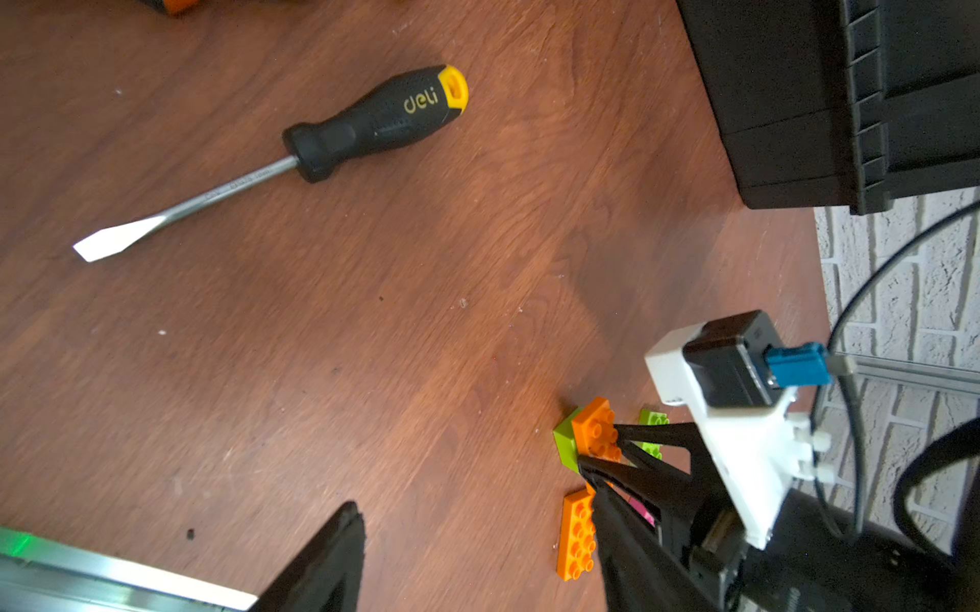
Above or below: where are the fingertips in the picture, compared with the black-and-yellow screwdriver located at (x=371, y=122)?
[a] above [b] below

b

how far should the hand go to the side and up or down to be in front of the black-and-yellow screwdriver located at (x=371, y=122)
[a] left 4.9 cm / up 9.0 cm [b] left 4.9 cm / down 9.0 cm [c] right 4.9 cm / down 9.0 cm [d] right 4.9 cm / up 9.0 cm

a

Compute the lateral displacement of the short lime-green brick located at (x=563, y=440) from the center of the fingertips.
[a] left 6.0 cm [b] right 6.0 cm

b

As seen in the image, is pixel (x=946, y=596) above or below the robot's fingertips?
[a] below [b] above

a

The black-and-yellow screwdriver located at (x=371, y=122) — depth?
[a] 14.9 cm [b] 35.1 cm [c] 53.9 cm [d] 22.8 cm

a

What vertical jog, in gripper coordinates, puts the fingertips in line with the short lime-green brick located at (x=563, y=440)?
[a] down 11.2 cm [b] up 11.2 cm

a

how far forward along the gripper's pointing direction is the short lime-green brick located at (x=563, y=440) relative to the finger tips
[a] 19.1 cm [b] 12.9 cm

b

